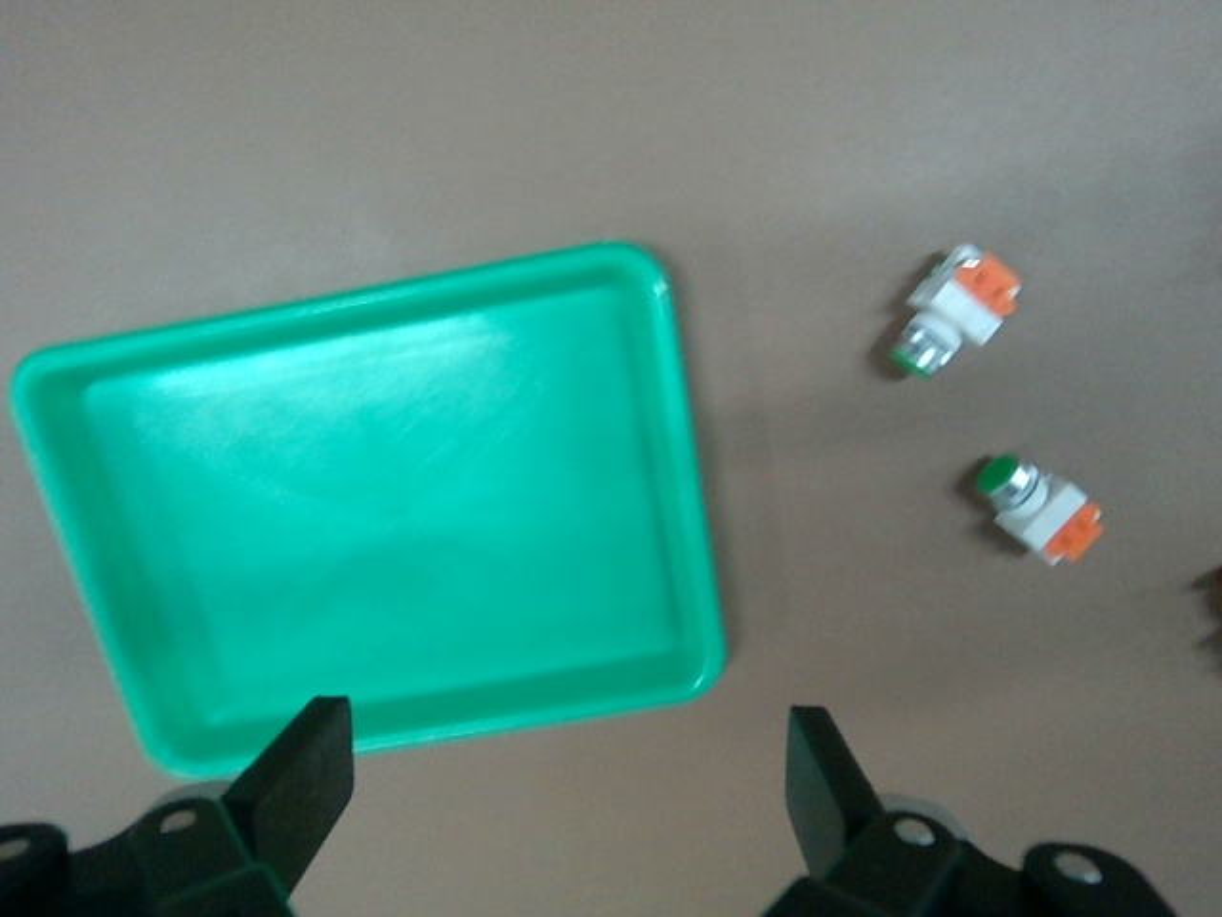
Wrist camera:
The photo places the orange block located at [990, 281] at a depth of 36 centimeters.
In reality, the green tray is 33 centimeters wide.
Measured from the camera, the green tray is 41 centimeters away.
